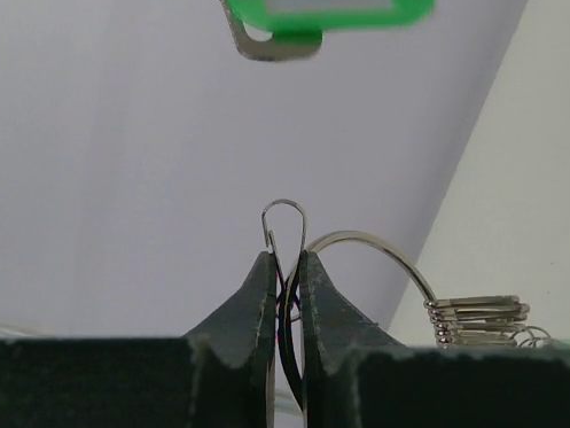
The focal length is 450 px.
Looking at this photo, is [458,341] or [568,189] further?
[568,189]

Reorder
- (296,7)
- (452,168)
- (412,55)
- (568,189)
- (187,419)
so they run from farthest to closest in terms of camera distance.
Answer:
(452,168) > (412,55) > (568,189) > (296,7) > (187,419)

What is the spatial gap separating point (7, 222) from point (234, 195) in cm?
40.4

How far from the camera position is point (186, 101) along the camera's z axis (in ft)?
2.261

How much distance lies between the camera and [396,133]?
0.693 meters

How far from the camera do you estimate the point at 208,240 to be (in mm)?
781

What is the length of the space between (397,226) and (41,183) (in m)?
0.600

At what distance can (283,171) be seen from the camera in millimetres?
726

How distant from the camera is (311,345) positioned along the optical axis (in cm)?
7.4

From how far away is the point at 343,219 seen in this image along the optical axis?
2.473ft

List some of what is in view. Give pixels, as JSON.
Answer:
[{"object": "keyring", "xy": [382, 247]}]

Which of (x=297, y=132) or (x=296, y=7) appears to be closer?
(x=296, y=7)

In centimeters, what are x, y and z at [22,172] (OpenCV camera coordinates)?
(-43.6, -6.9, 74.7)

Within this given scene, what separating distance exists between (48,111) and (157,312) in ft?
1.294

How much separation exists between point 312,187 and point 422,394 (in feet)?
2.314

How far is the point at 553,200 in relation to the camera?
427 millimetres

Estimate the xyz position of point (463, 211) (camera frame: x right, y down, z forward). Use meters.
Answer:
(0.246, -0.003, 0.613)

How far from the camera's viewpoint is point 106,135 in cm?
71.7
